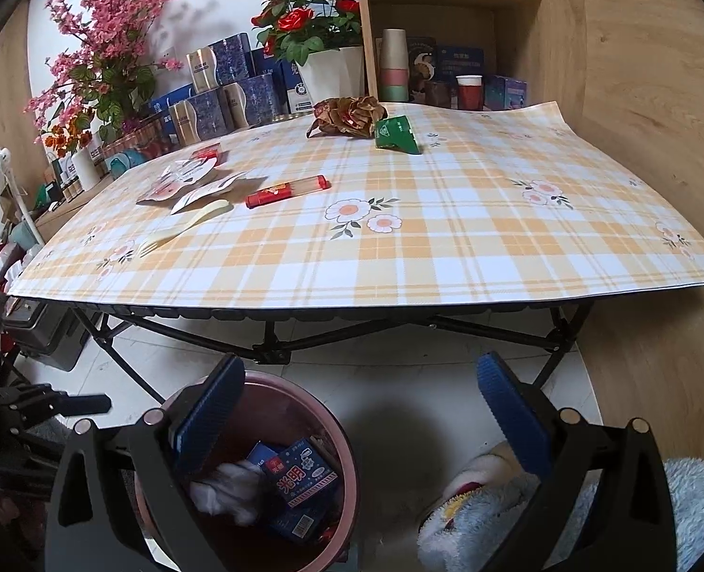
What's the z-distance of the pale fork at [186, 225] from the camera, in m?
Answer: It's 0.264 m away.
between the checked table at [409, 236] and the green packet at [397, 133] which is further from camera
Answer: The more distant is the green packet.
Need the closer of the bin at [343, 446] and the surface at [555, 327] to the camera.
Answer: I'd say the bin at [343, 446].
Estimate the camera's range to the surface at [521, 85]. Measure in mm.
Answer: Its depth is about 529 mm.
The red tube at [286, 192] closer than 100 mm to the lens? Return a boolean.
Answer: False
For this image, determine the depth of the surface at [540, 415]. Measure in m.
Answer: The camera is 0.065 m from the surface at [540, 415].
